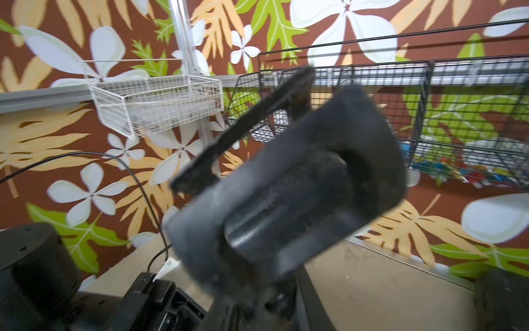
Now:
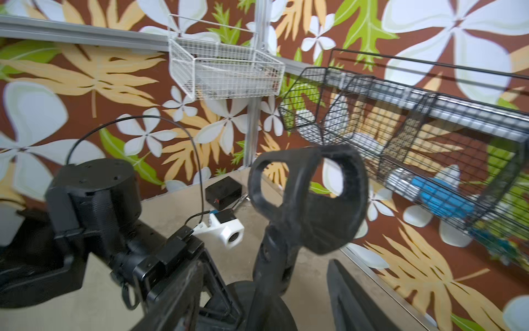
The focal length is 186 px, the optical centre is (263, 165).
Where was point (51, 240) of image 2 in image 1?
out of view
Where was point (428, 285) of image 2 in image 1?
[404, 229]
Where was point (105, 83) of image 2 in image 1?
[21, 153]
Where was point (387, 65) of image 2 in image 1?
[307, 56]
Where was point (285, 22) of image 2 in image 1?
[209, 43]
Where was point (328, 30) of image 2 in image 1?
[250, 39]
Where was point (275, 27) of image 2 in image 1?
[201, 50]
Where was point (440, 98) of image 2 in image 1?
[355, 69]
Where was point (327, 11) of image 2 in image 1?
[243, 24]
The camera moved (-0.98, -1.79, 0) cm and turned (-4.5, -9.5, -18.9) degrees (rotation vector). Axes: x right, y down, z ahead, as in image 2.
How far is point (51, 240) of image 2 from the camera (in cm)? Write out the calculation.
In image 1: out of view, so can't triangulate
Estimated depth ≈ 18.3 cm
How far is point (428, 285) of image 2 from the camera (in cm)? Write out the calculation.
In image 1: (404, 229)
Lens distortion: small, but non-square pixels can throw off triangulation
Estimated depth ≈ 41.0 cm
